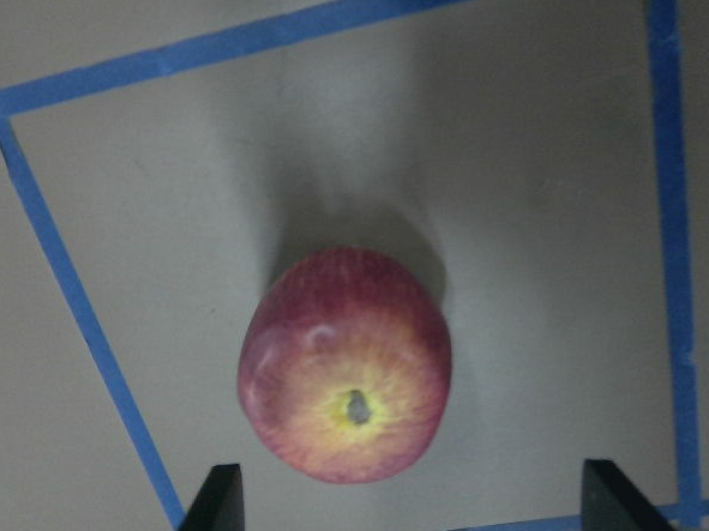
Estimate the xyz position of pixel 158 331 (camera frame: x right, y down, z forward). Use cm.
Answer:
(-8.2, 2.8, 23.6)

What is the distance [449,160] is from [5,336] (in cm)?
20.2

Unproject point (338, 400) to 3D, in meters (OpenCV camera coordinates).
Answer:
(-0.005, 0.042, 0.172)

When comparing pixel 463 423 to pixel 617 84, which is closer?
pixel 617 84

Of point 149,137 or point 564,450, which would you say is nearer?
point 149,137

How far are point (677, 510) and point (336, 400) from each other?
0.595 feet

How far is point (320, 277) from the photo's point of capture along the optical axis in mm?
180

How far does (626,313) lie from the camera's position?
215 mm

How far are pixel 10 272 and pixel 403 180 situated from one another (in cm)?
16.6

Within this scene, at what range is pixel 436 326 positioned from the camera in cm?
18.0

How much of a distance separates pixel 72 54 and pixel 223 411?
0.502 feet

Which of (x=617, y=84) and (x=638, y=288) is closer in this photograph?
(x=617, y=84)

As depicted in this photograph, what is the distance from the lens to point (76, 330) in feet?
0.784

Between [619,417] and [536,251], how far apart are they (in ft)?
0.278

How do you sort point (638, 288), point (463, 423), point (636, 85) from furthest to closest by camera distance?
point (463, 423) > point (638, 288) > point (636, 85)

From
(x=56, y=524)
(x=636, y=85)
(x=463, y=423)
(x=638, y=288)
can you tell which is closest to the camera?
(x=636, y=85)

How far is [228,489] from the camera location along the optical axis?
0.132 metres

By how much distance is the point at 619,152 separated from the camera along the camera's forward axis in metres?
0.195

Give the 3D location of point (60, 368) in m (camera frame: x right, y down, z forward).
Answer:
(-0.129, 0.045, 0.246)

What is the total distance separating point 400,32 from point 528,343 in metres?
0.128

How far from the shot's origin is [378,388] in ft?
0.559

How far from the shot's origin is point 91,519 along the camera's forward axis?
0.275 m

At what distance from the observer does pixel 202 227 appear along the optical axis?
217 millimetres
